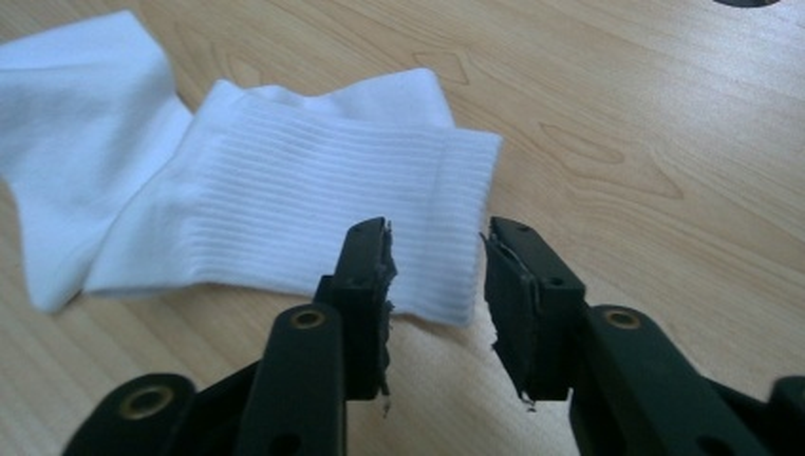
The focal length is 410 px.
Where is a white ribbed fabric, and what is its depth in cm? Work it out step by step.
Pixel: (280, 173)
Opposite edges: (146, 185), (477, 231)
Size in pixels = sqrt((477 - 146)^2 + (231 - 185)^2) = 334 px
Real size: about 12.0 cm
Depth = focal length * real size / size in pixels = 410 * 12.0 / 334 = 14.7 cm
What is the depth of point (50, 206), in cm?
16.4
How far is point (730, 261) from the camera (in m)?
0.150
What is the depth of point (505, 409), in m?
0.136
